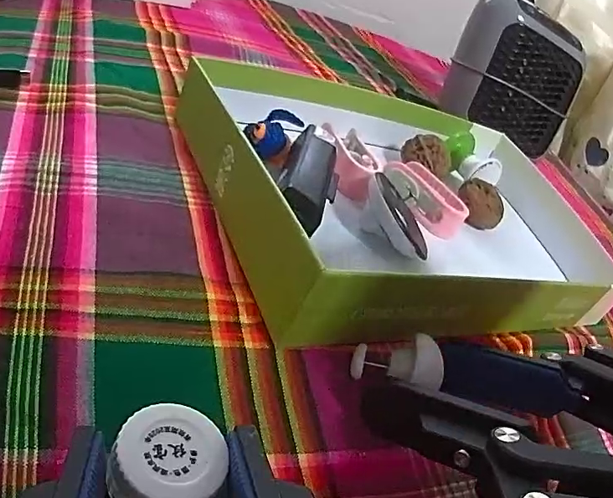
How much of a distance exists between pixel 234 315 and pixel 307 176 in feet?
0.204

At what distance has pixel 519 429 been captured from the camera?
0.123m

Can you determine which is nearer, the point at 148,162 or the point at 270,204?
the point at 270,204

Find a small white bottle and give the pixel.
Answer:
(167,472)

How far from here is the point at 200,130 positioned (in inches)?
8.51

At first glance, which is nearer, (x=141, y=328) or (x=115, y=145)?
(x=141, y=328)

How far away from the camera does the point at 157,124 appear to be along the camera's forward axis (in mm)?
237

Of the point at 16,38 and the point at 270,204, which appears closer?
the point at 270,204

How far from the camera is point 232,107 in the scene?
0.257m

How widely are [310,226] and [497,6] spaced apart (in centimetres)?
28.4

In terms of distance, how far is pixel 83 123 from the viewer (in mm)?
216

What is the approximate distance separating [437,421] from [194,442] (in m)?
0.069

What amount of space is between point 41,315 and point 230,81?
0.157 m

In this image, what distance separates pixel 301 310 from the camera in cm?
15.1

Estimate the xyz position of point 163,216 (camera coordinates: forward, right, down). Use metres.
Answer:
(0.188, -0.053, -0.013)

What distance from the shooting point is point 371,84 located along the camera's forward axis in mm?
428

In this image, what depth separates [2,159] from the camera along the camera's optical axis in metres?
0.178

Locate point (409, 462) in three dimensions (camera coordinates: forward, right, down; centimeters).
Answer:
(15.4, 3.6, 6.6)
